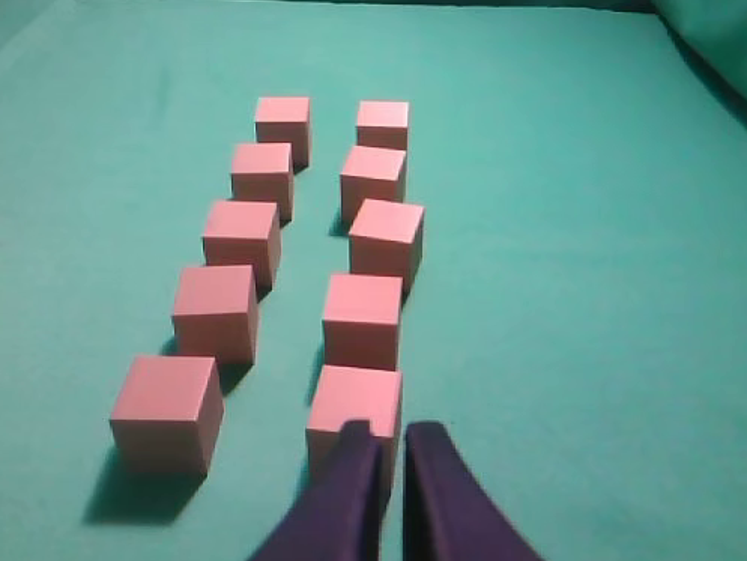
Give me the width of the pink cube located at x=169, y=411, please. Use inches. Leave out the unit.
1.5

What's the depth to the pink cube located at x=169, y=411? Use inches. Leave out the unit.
9.6

